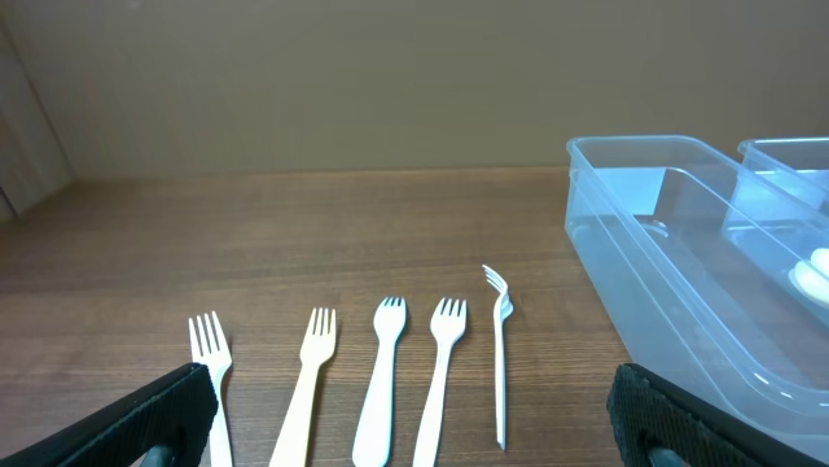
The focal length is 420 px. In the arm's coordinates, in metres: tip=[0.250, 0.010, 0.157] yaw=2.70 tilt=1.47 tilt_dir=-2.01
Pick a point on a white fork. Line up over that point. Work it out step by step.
White fork: at (214, 354)
Spot straight below the gripper: below the picture
Error right in the picture ~ -0.161 m
Error up in the picture ~ 0.164 m
Picture right, in the arm's axes = (cos(yaw), sin(yaw)) = (cos(2.70), sin(2.70)) = (-0.904, 0.427)
Picture up, in the arm's axes = (-sin(yaw), cos(yaw)) = (-0.427, -0.904)
Move = error right * picture right + error up * picture up = -0.161 * (-0.904, 0.427) + 0.164 * (-0.427, -0.904) = (0.076, -0.217) m
Target = tip + move = (0.250, 0.010) + (0.076, -0.217) = (0.326, -0.207) m
Distance to move = sqrt(0.076**2 + (-0.217)**2) = 0.230 m
Lined up before moving (within 0.02 m)? 0.230 >= 0.02, so no
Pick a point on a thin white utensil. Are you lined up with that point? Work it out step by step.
Thin white utensil: at (372, 440)
Spot straight below the gripper: below the picture
Error right in the picture ~ -0.031 m
Error up in the picture ~ 0.091 m
Picture right, in the arm's axes = (cos(yaw), sin(yaw)) = (cos(2.70), sin(2.70)) = (-0.904, 0.427)
Picture up, in the arm's axes = (-sin(yaw), cos(yaw)) = (-0.427, -0.904)
Move = error right * picture right + error up * picture up = -0.031 * (-0.904, 0.427) + 0.091 * (-0.427, -0.904) = (-0.011, -0.096) m
Target = tip + move = (0.250, 0.010) + (-0.011, -0.096) = (0.239, -0.086) m
Distance to move = sqrt((-0.011)**2 + (-0.096)**2) = 0.097 m
Lined up (within 0.02 m)? 0.097 >= 0.02, so no
